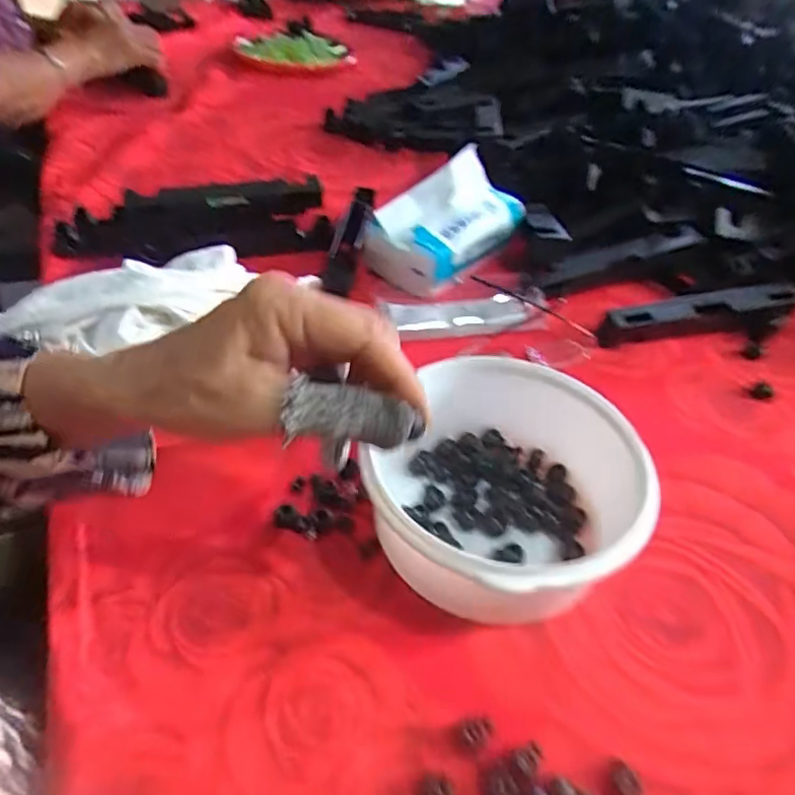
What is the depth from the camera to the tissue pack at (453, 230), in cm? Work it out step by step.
Edges: (375, 274), (494, 187)
Physical span across the line of sight: about 15.1 cm
Span in pixels = sqrt((494 - 375)^2 + (274 - 187)^2) = 147 px
Focal length: about 580 px
Depth = focal length * physical span / span in pixels = 580 * 15.1 / 147 = 59.6 cm
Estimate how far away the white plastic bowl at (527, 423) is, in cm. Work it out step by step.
Edges: (361, 479), (659, 479)
Physical span across the line of sight: about 18.2 cm
Span in pixels = 659 - 361 = 298 px
Depth = focal length * physical span / span in pixels = 580 * 18.2 / 298 = 35.4 cm
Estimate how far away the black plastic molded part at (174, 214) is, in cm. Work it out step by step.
Edges: (53, 241), (328, 220)
Physical span across the line of sight: about 28.6 cm
Span in pixels = sqrt((328 - 53)^2 + (241 - 220)^2) = 276 px
Depth = focal length * physical span / span in pixels = 580 * 28.6 / 276 = 60.1 cm
